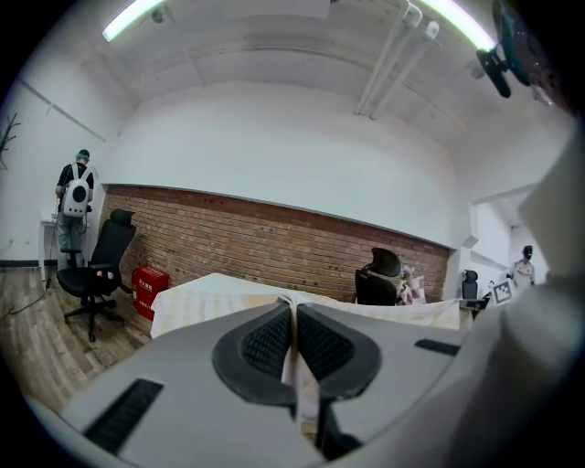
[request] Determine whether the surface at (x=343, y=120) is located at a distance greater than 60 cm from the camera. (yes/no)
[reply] Yes.
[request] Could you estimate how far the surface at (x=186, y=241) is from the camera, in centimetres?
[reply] The camera is 122.8 cm from the surface at (x=186, y=241).
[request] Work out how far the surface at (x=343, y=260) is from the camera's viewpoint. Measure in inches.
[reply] It's roughly 50.9 in from the lens.
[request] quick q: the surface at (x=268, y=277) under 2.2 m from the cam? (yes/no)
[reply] Yes.
